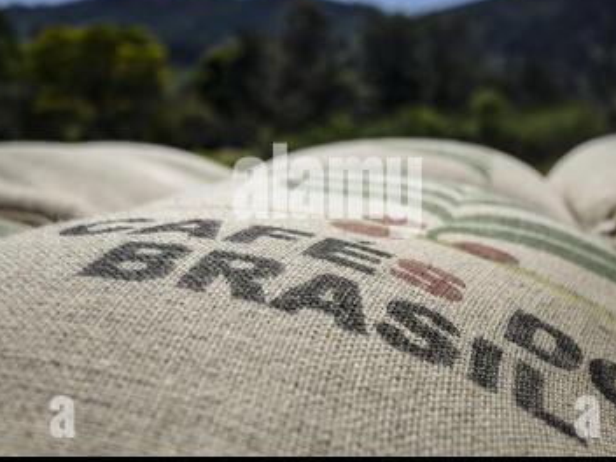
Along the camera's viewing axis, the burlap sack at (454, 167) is 144 cm out.
